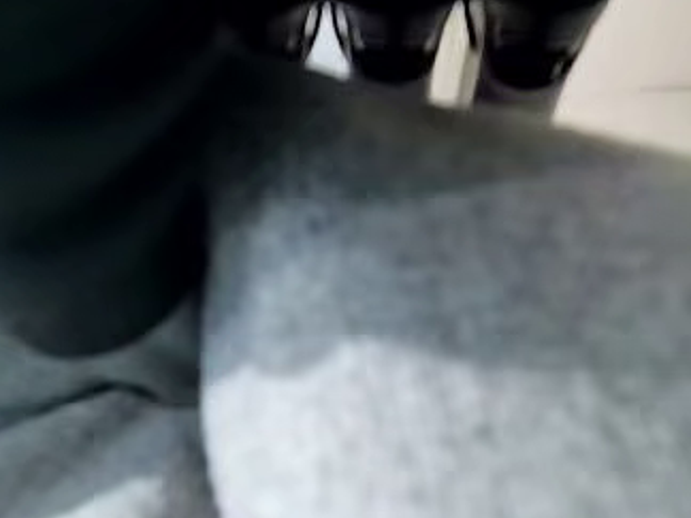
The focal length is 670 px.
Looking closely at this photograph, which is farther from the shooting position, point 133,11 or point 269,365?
point 269,365

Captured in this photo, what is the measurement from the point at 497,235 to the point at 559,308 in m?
0.011

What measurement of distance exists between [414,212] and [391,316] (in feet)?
0.043

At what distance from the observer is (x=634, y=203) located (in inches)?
2.98

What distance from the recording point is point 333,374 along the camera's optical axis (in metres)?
0.070

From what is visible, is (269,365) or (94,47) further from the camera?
(269,365)

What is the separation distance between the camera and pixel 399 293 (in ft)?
0.237

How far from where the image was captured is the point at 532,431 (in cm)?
6.3

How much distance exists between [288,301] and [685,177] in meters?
0.047

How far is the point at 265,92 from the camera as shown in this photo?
0.087 m

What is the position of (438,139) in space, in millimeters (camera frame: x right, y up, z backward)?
(11, 14, -83)

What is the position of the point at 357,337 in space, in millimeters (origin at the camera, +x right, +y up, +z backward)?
(1, -8, -71)

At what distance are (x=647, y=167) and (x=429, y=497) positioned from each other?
0.046 m

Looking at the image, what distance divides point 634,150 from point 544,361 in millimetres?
30

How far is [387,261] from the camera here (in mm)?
74

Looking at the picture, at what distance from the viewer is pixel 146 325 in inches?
2.99

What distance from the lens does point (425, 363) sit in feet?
0.223

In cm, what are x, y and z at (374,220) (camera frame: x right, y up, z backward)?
(0.3, 0.4, -7.7)

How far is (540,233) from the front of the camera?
2.93 inches
